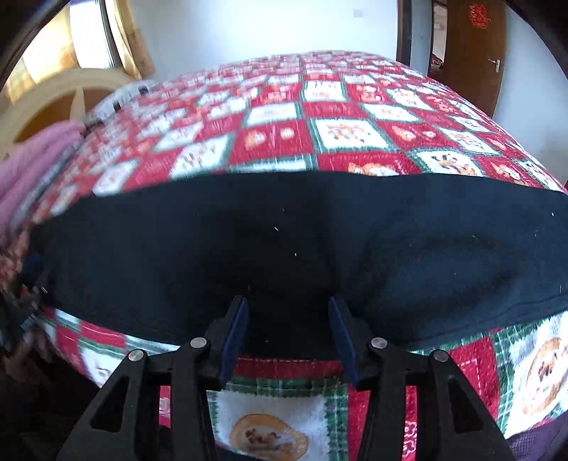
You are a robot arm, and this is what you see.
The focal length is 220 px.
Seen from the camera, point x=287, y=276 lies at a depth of 0.131 meters.
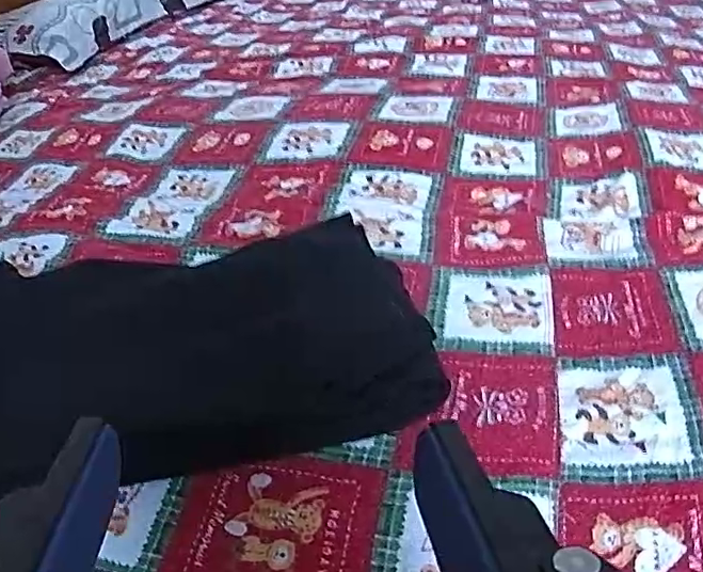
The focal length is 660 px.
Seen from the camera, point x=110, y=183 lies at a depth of 0.639 meters.
